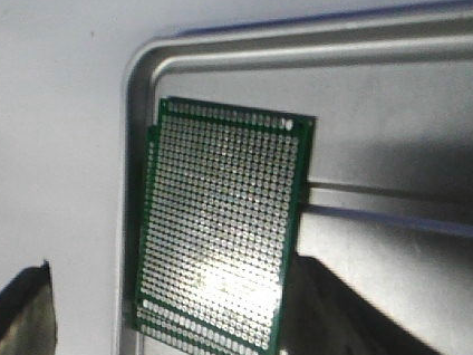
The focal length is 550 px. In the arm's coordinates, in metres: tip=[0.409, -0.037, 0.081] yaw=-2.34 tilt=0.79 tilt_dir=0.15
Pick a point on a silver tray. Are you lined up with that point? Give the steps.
Silver tray: at (411, 88)
Where the gripper would land, going straight down: (311, 269)
Gap right in the picture ≈ 0.033 m
Gap up in the picture ≈ 0.051 m
Picture right, in the arm's axes = (cos(yaw), sin(yaw)) = (cos(-2.34), sin(-2.34)) = (-0.696, -0.718)
Picture up, in the arm's axes = (-sin(yaw), cos(yaw)) = (0.718, -0.696)
Move = gap right × picture right + gap up × picture up = 0.033 × (-0.696, -0.718) + 0.051 × (0.718, -0.696) = (0.014, -0.059) m
Target = tip + move = (0.409, -0.037) + (0.014, -0.059) = (0.423, -0.096) m
Length of the move = √(0.014² + (-0.059)²) = 0.061 m
Lined up (within 0.02 m)? 0.061 ≥ 0.02, so no
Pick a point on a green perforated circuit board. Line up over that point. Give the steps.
Green perforated circuit board: at (227, 166)
Where the gripper would land, going straight down: (311, 269)
Gap right in the picture ≈ -0.028 m
Gap up in the picture ≈ 0.033 m
Picture right, in the arm's axes = (cos(yaw), sin(yaw)) = (cos(-2.34), sin(-2.34)) = (-0.696, -0.718)
Picture up, in the arm's axes = (-sin(yaw), cos(yaw)) = (0.718, -0.696)
Move = gap right × picture right + gap up × picture up = -0.028 × (-0.696, -0.718) + 0.033 × (0.718, -0.696) = (0.043, -0.003) m
Target = tip + move = (0.409, -0.037) + (0.043, -0.003) = (0.452, -0.040) m
Length of the move = √(0.043² + (-0.003)²) = 0.043 m
Lined up before the move (within 0.02 m)? 0.043 ≥ 0.02, so no
